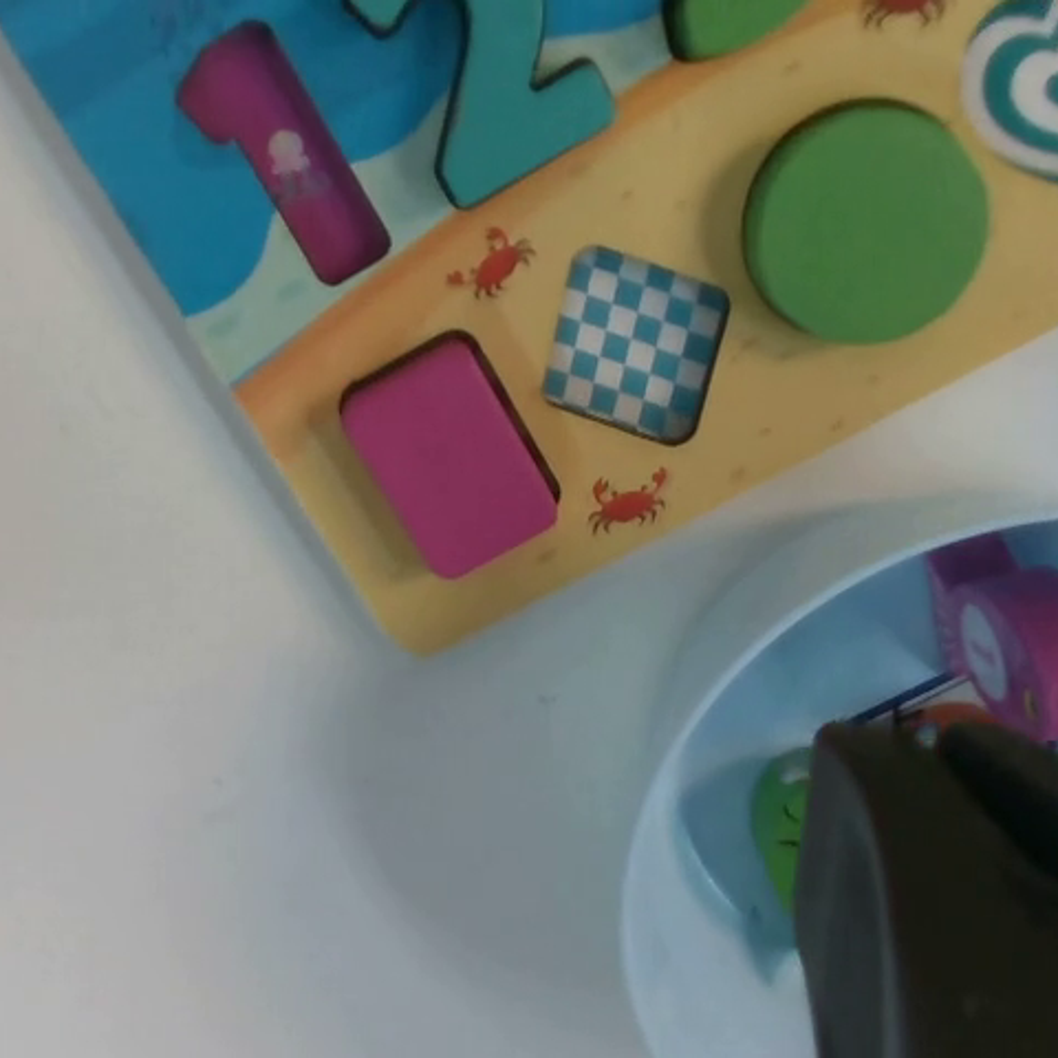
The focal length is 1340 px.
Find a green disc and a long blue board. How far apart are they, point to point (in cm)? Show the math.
Green disc: at (867, 214), depth ≈ 19.0 cm
Long blue board: at (677, 243), depth ≈ 19.8 cm
Gap in the image plane ≈ 2.5 cm
Depth gap = 19.8 − 19.0 = 0.8 cm
Straight-line distance = √(gap in the image plane² + depth gap²) = √(2.5² + 0.8²) = 2.6 cm
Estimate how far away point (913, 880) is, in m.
0.09
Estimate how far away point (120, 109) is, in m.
0.19
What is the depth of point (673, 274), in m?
0.20
